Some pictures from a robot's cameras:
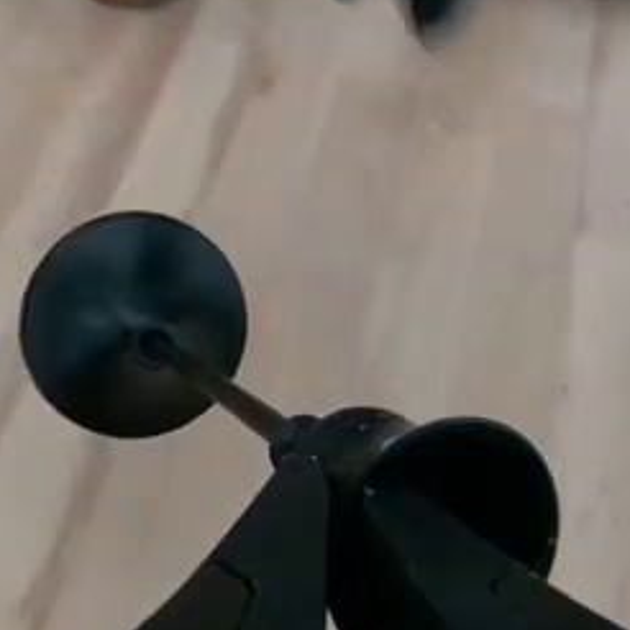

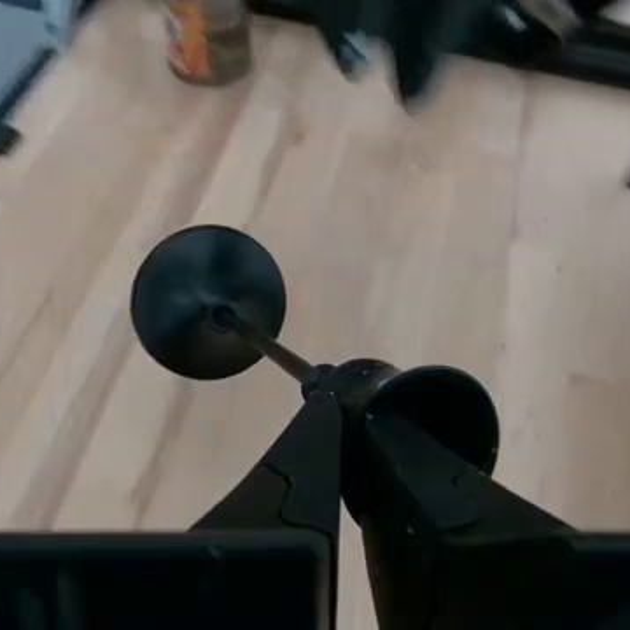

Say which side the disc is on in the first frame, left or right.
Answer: left
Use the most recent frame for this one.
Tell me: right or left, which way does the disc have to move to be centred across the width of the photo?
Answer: right
